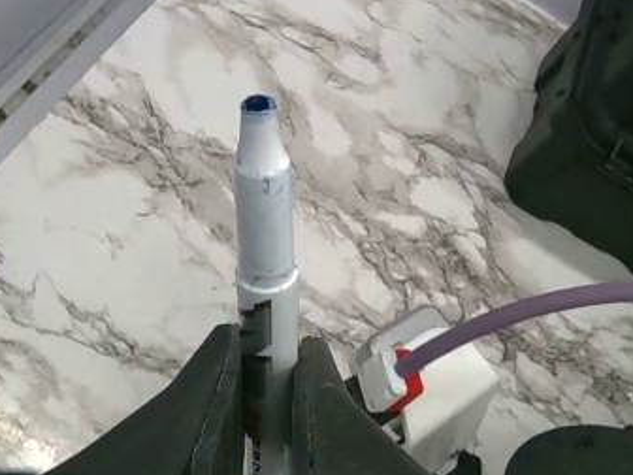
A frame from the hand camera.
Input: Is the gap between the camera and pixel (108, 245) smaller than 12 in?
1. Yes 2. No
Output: 2
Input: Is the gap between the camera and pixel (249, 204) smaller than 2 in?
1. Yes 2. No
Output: 2
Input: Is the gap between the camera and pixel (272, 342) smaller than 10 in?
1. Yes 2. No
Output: 1
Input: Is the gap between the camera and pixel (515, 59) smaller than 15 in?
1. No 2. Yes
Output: 1
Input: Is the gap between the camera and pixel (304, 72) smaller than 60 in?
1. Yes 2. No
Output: 1
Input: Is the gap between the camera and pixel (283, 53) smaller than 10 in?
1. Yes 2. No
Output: 2
